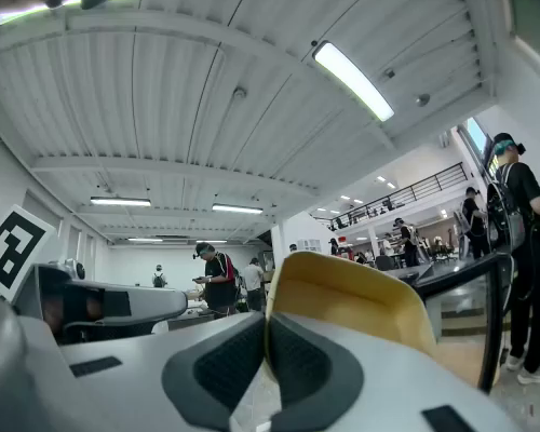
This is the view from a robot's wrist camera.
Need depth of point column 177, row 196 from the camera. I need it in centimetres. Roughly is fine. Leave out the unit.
321

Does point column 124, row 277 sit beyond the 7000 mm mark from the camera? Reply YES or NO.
NO

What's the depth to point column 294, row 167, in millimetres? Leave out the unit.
2996

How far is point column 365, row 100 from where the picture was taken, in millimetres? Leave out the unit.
1370

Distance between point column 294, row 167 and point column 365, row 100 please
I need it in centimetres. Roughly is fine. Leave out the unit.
173

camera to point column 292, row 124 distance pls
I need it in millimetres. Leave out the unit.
2058

